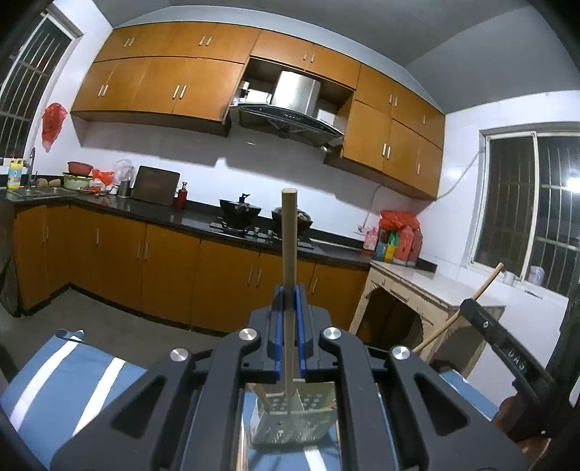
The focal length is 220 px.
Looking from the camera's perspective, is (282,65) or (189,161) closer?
(282,65)

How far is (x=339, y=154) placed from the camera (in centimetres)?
163.9

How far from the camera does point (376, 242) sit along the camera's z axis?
2061 millimetres

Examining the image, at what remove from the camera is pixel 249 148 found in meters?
1.808

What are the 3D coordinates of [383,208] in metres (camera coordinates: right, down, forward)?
(0.975, -0.291, 2.154)

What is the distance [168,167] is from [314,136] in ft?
4.210

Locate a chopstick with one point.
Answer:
(289, 232)

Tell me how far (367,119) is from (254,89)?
1.043 meters

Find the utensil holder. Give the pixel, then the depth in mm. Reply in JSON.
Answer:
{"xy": [293, 416], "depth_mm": 229}

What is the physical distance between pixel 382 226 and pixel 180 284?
6.072 feet

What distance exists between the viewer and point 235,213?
4.946ft

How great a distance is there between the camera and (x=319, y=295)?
152.3 cm

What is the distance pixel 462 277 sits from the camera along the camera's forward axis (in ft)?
4.663

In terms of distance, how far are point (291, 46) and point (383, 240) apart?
198.4 centimetres

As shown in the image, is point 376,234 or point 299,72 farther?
point 376,234

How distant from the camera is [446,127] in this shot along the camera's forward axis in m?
1.744

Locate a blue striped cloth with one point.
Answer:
(73, 377)

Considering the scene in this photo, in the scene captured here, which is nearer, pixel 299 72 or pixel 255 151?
pixel 299 72

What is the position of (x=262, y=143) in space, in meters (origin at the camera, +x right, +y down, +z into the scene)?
(-0.235, -0.813, 1.823)

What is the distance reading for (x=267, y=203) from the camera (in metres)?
1.917
